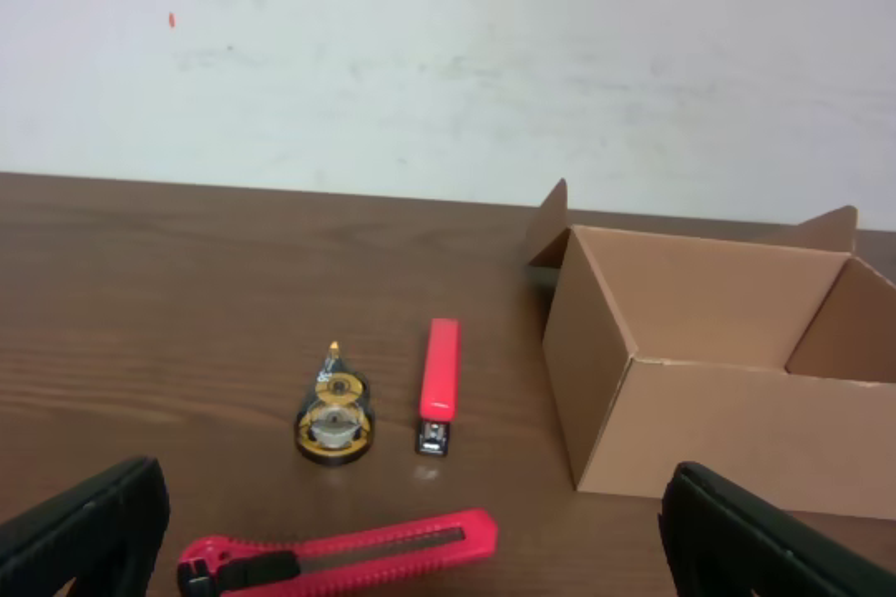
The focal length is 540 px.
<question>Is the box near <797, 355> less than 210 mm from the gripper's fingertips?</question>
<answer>no</answer>
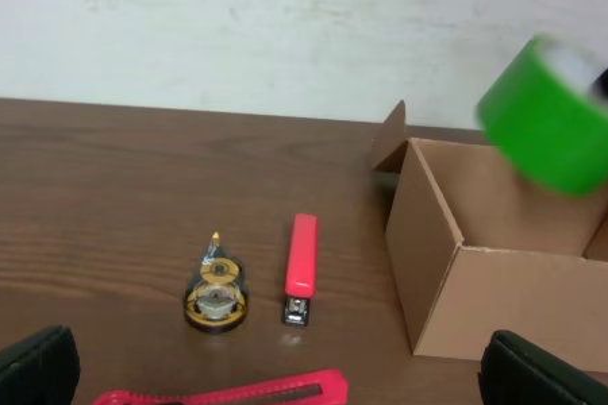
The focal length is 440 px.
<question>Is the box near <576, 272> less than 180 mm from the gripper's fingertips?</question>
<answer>no</answer>
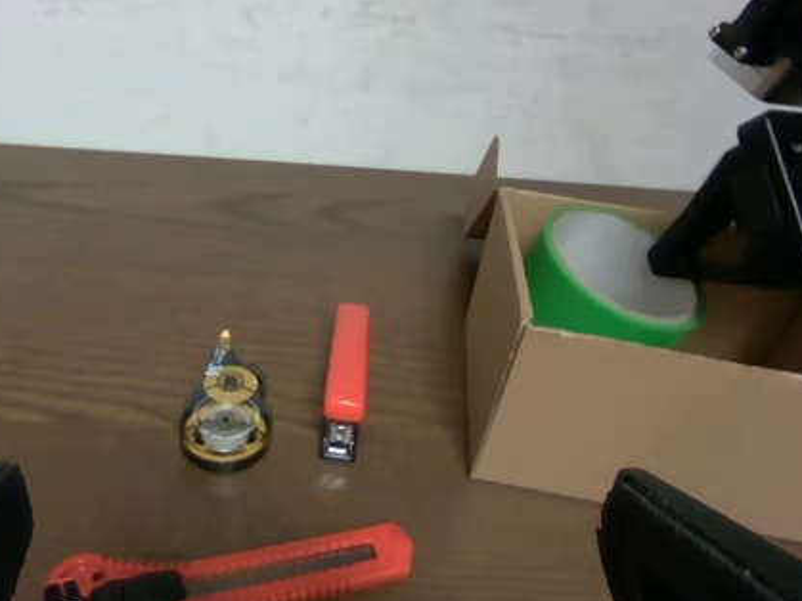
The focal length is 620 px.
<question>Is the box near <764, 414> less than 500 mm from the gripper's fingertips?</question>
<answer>yes</answer>
